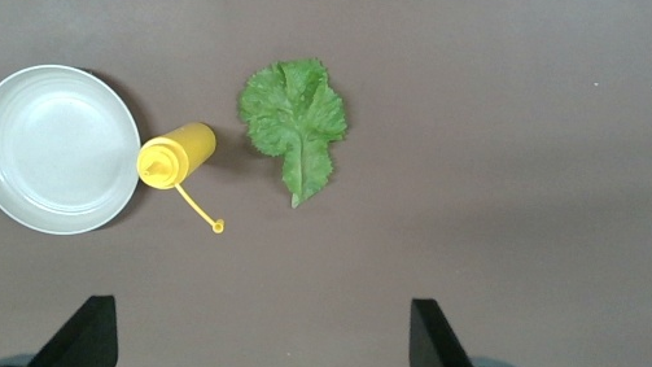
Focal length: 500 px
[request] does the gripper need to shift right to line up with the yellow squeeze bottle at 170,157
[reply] no
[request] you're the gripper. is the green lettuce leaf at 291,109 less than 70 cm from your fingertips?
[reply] yes
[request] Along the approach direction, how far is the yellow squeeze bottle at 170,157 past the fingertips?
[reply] about 28.4 cm
